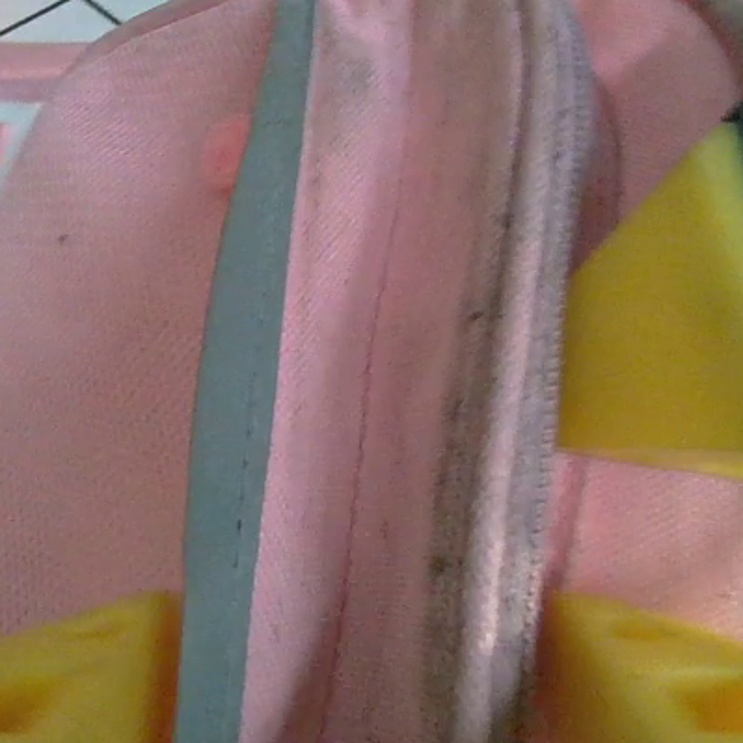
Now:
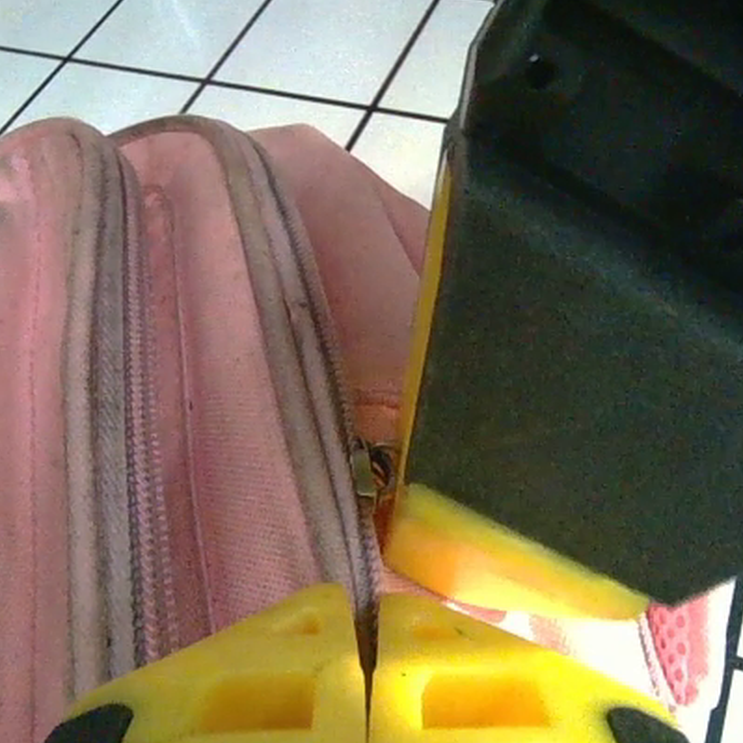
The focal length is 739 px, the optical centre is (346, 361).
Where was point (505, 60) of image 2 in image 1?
moved
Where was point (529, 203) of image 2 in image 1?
moved
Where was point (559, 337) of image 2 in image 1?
moved
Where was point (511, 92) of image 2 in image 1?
moved
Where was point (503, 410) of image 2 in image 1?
moved
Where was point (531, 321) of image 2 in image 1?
moved
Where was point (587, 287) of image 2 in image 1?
moved
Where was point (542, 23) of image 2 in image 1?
moved
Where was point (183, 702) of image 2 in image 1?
on the gripper
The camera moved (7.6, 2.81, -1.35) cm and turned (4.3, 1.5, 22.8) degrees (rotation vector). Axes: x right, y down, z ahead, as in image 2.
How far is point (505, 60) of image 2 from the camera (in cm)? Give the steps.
Match in image 1: it moved, so can't triangulate
Estimated depth ~ 6.4 cm
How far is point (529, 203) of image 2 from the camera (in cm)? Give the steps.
Match in image 1: it moved, so can't triangulate
Estimated depth ~ 6.5 cm
